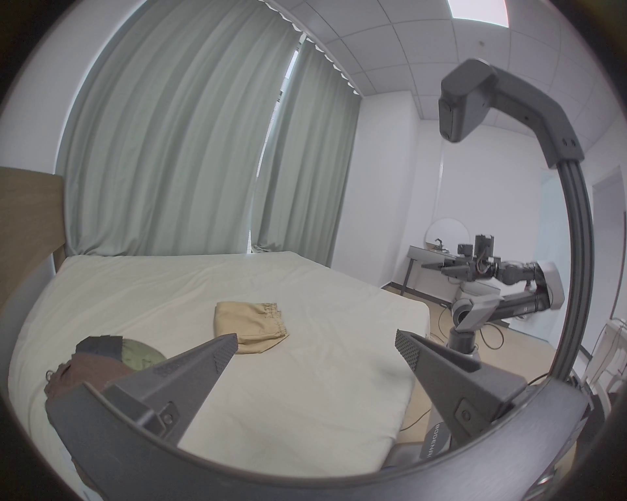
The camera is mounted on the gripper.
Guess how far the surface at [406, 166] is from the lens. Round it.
77 inches.
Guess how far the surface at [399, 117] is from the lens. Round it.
72 inches.
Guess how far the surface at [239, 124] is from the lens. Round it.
42 inches.
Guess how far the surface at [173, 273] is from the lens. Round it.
30 inches.
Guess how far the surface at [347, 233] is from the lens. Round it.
93 inches.
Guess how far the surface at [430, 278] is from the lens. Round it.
90 inches.
